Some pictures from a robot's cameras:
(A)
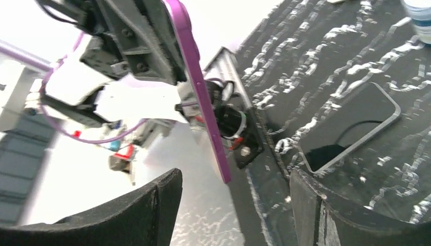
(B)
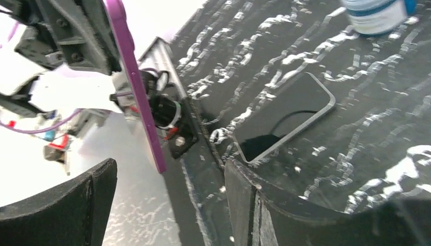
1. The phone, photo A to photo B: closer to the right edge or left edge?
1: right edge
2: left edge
2
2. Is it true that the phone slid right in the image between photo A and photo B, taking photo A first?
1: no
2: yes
1
